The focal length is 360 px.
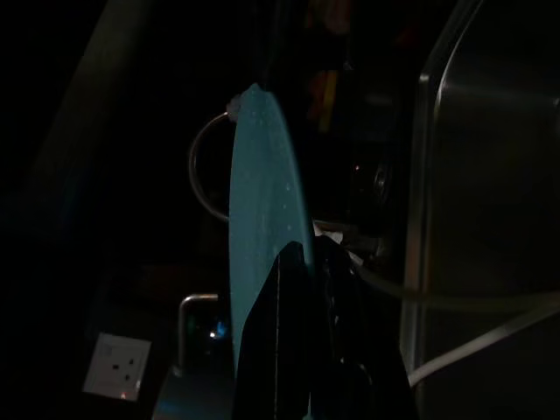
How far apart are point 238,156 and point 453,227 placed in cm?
31.7

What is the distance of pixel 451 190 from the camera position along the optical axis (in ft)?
1.472

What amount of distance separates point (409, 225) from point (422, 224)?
0.057ft

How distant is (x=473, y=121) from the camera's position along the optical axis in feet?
1.536

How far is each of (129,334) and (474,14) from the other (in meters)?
0.597

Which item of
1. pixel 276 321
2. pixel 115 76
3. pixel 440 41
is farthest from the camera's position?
pixel 115 76

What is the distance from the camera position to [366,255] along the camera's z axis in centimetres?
48.6

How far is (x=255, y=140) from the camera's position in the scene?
19.5 cm

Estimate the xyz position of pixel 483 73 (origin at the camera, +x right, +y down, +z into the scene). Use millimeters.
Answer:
(255, -168, 458)

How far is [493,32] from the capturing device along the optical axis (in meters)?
0.406

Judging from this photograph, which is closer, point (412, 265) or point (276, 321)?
point (276, 321)

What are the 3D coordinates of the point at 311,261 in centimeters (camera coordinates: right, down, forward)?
(0.7, 1.3, 8.8)

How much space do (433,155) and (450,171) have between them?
0.098ft

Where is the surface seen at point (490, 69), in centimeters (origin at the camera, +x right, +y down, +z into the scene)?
(25.9, -16.9, 45.0)

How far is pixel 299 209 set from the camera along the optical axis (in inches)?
3.96

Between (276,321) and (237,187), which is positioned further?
(237,187)

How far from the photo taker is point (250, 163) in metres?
0.206

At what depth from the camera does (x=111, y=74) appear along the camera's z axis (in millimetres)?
550

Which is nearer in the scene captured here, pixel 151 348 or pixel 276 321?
pixel 276 321

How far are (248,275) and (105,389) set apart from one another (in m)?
0.413

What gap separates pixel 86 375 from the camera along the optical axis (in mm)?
505

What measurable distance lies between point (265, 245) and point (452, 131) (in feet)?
1.250

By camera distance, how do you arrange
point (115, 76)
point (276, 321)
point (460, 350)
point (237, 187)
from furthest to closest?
1. point (115, 76)
2. point (460, 350)
3. point (237, 187)
4. point (276, 321)
